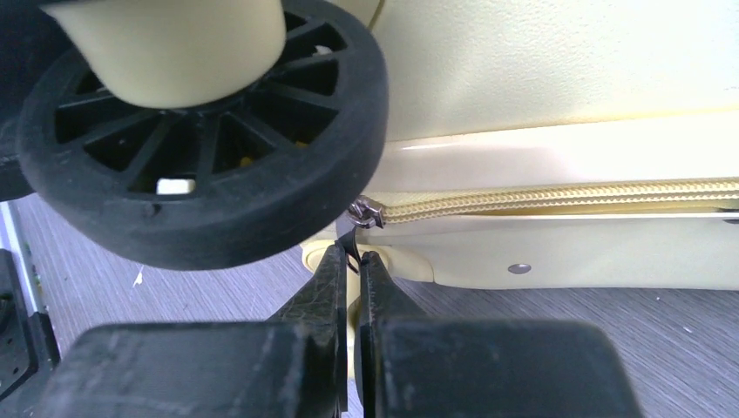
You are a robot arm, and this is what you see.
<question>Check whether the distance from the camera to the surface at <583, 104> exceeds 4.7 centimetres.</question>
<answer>yes</answer>
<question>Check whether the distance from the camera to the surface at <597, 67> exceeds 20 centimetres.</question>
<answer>no</answer>
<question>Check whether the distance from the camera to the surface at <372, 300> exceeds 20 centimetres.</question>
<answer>no</answer>
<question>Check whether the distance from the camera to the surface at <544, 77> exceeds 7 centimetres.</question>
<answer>yes</answer>
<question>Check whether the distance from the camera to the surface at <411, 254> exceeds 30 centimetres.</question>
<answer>no</answer>
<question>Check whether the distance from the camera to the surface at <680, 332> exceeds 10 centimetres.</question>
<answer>yes</answer>
